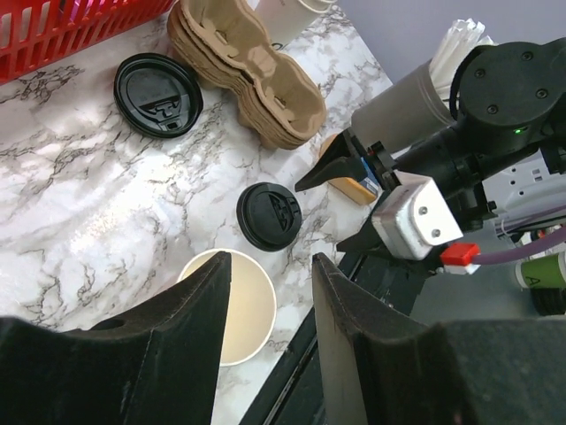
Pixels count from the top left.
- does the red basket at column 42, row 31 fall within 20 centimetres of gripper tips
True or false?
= False.
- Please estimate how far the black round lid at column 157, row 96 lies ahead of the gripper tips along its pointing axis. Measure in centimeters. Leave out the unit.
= 26.4
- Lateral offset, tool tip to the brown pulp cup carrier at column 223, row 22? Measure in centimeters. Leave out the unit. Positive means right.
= -7.1
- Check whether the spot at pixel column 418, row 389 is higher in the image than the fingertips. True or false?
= False.
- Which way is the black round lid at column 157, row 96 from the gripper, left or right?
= left
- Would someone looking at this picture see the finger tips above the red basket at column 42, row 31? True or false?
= False.
